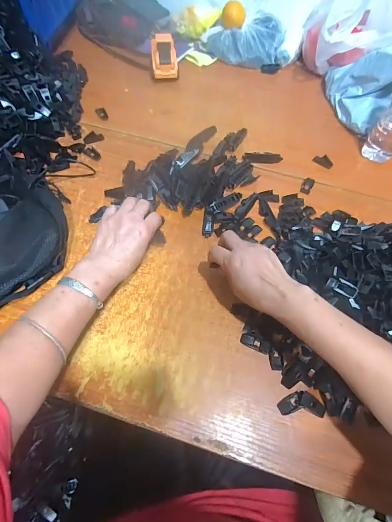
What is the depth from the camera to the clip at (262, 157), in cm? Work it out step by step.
Opposite edges: (242, 157), (282, 158)
Physical span parallel to the image plane ≈ 8.3 cm
Span in pixels = √((282 - 242)² + (158 - 157)²) = 40 px
Focal length ≈ 280 px
Distance = focal length · physical span / span in pixels = 280 · 8.3 / 40 = 58.1 cm
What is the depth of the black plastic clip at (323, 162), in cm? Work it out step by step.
Opposite edges: (314, 156), (332, 166)
Physical span parallel to the image plane ≈ 4.2 cm
Span in pixels = √((332 - 314)² + (166 - 156)²) = 21 px
Distance = focal length · physical span / span in pixels = 280 · 4.2 / 21 = 56.0 cm
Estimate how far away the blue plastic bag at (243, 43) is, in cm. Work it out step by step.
Opposite edges: (206, 52), (282, 26)
Physical span parallel to the image plane ≈ 21.0 cm
Span in pixels = √((282 - 206)² + (52 - 26)²) = 80 px
Distance = focal length · physical span / span in pixels = 280 · 21.0 / 80 = 73.5 cm
